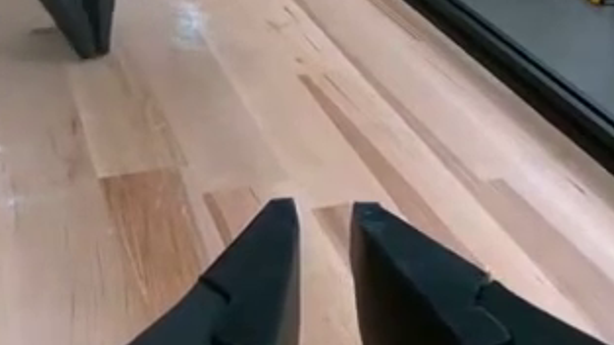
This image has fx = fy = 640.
Is the spot at (418, 77) further back in the scene than the spot at (226, 328)?
yes
Which is nearer in depth, the spot at (507, 118) or the spot at (246, 179)?
the spot at (246, 179)
Please tell me the depth of the spot at (483, 124) as seen from the camera. A rough figure will do.
392 millimetres
Give an estimate of the distance between the spot at (507, 118) and the spot at (226, 328). A rough figure will do.
366 millimetres
